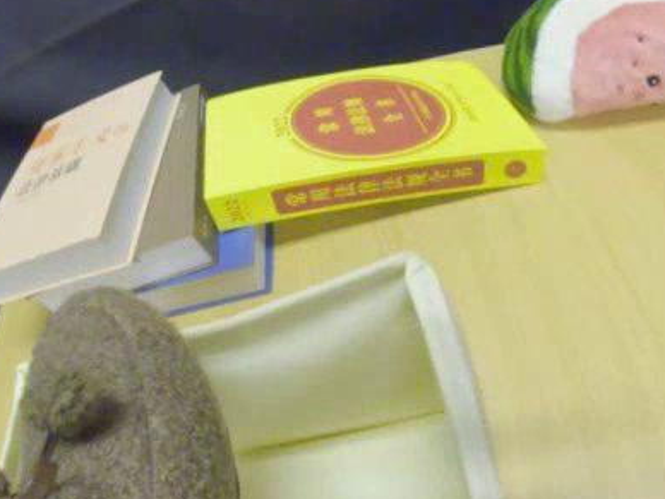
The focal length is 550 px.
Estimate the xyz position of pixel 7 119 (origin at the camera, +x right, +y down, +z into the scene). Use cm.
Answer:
(-44.9, -24.6, 69.0)

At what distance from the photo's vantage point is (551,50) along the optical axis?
1.424ft

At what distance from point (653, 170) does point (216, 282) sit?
39.5 cm

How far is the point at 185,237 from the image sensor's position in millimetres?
391

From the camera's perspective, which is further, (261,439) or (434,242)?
(434,242)

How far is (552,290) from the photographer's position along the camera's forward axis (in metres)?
0.361

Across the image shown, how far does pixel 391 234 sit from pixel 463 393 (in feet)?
0.971

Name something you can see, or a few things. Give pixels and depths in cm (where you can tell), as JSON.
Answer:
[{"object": "open box", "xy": [472, 427], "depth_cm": 14.9}, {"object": "fuzzy shoe", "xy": [112, 477]}, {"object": "watermelon plush", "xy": [624, 50]}]

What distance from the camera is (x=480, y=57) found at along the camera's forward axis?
61.4cm

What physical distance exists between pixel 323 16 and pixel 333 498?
2.148ft

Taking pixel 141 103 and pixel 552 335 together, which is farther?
pixel 141 103

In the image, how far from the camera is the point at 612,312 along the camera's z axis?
1.097 feet

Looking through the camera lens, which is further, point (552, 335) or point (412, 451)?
point (552, 335)

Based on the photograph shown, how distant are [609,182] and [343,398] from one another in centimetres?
32.5

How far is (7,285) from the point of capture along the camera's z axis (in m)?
0.387

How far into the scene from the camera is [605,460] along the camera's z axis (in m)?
0.264

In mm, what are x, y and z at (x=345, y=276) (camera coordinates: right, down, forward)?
(5, 11, 199)

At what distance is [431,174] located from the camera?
422mm
